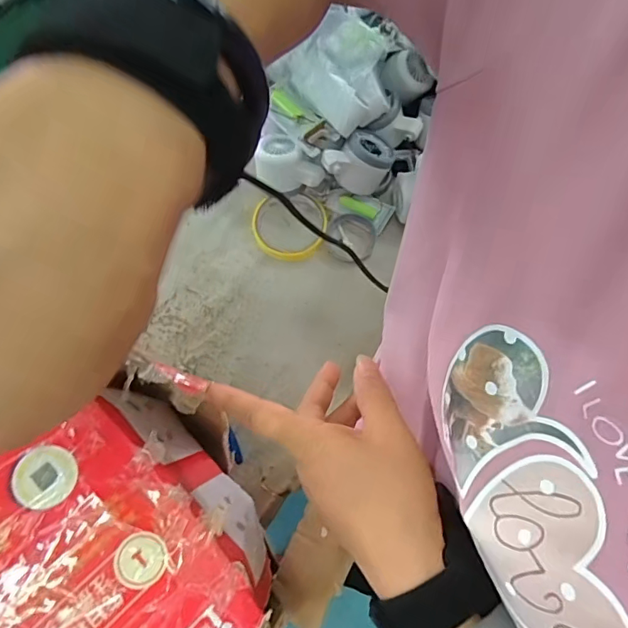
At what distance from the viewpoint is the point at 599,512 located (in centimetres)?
16.9

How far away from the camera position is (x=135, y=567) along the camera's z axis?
24.8cm

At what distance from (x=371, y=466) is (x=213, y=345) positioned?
346 mm

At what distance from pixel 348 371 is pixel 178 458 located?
0.276m

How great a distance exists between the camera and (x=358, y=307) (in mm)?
562

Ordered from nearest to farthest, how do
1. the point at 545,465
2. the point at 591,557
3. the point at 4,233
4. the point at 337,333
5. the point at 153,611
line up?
the point at 4,233 < the point at 591,557 < the point at 545,465 < the point at 153,611 < the point at 337,333

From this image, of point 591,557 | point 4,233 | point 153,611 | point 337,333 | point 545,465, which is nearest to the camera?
point 4,233

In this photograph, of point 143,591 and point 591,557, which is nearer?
point 591,557

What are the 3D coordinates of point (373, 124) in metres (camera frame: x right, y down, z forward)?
(0.069, -0.222, 0.565)

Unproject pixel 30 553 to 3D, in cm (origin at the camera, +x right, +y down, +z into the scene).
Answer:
(-14.2, 12.0, 24.3)

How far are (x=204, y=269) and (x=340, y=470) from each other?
392 mm

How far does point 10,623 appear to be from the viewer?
231 millimetres

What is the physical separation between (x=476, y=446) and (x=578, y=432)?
0.125 ft

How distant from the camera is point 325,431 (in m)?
0.261

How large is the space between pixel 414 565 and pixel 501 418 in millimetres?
82

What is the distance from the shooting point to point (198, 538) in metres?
0.257

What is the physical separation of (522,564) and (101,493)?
0.205 meters

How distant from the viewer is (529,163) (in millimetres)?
187

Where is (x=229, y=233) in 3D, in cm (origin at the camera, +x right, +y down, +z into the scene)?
(-10.3, -9.9, 59.5)

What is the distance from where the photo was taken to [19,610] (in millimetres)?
234

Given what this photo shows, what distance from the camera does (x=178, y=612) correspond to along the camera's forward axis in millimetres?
244

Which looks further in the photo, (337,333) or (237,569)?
(337,333)

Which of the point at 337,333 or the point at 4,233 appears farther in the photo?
the point at 337,333
